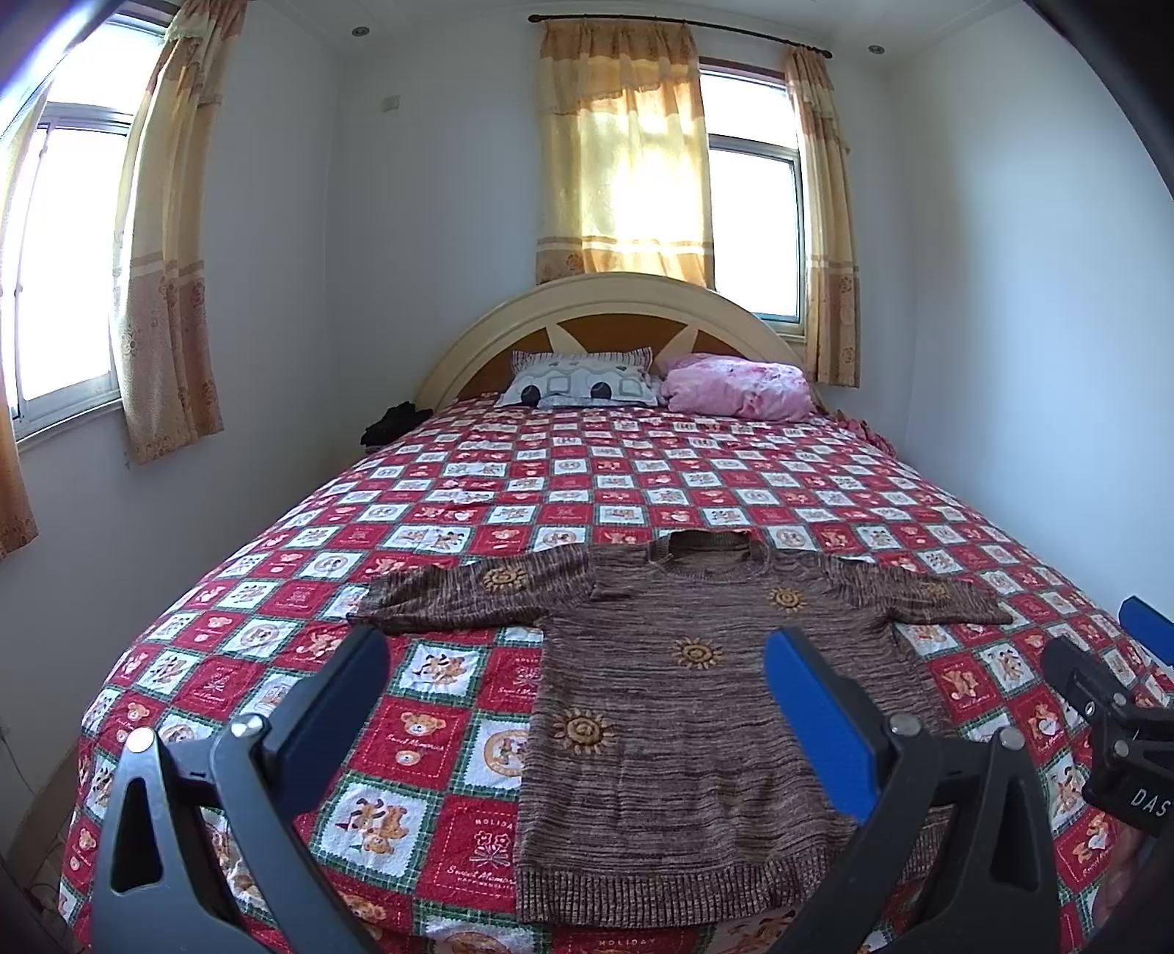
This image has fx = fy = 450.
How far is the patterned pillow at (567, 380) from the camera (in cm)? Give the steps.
Physical size ≈ 55.4 cm
Edge pixels: (512, 382), (651, 379)
Apparent size = √((651 - 512)² + (382 - 379)²) = 139 px
Distance from the camera = focal length · physical size / apparent size = 450 · 55.4 / 139 = 179.4 cm
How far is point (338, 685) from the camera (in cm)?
8.4
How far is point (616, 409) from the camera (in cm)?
166.0
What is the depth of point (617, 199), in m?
1.720
